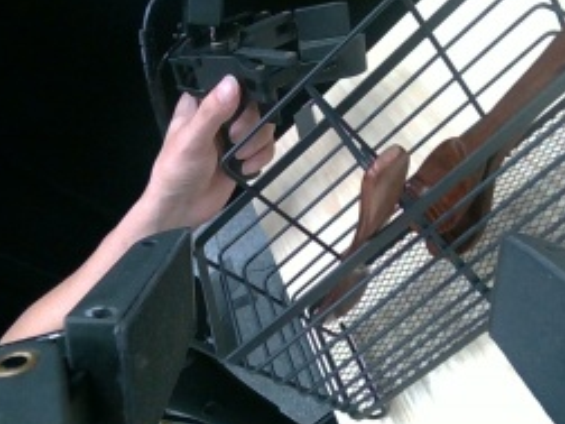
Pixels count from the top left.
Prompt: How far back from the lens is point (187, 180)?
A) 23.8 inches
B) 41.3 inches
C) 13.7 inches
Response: C

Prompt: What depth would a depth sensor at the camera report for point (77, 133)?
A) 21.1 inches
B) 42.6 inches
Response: B

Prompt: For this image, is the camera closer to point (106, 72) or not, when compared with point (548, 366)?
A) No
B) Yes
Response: A

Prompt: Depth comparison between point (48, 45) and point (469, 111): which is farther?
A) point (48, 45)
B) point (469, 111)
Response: A

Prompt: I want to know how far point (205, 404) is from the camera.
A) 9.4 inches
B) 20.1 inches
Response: B

